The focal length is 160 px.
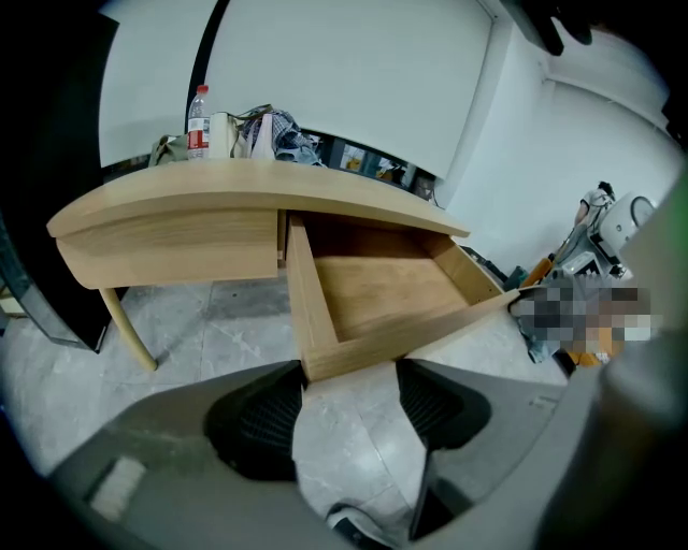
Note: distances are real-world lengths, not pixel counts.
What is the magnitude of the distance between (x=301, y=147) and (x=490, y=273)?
2177 mm

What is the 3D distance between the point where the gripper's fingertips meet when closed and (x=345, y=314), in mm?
79

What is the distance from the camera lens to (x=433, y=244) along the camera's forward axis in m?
0.358

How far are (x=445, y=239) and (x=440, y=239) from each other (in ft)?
0.044

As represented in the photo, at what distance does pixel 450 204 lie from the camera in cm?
113.2

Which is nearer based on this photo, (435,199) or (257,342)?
(257,342)

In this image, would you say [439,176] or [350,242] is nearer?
[350,242]

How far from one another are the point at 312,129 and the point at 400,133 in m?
0.545

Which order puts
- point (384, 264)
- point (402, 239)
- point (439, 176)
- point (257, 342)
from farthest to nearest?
1. point (439, 176)
2. point (257, 342)
3. point (402, 239)
4. point (384, 264)

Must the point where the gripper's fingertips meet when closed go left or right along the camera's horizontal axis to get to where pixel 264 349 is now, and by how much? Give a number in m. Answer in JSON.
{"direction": "left", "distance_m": 0.252}

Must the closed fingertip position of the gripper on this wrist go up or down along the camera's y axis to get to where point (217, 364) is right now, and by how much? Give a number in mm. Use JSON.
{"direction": "down", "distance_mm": 188}

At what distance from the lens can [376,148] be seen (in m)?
0.842

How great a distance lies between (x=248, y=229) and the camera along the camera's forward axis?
154 mm

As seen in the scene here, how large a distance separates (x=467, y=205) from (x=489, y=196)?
380 millimetres

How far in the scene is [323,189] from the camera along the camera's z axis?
159mm

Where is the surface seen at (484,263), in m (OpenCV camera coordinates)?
(1.641, -0.167, 1.598)

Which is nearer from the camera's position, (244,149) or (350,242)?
(350,242)

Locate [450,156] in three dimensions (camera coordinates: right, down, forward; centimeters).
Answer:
(80.3, -94.2, 95.1)

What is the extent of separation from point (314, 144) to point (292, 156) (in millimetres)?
325

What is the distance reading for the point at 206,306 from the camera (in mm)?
460

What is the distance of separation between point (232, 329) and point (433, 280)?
0.573 meters

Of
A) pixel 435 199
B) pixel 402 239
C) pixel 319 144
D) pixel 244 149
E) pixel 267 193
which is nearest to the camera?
pixel 267 193

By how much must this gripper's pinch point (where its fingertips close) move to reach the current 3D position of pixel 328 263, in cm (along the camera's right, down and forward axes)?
(-3.0, -6.9, 7.5)

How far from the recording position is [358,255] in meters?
0.270

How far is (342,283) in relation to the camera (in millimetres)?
205

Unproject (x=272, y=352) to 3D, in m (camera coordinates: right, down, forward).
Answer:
(-0.220, 0.222, 0.427)

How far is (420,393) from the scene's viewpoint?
68 mm
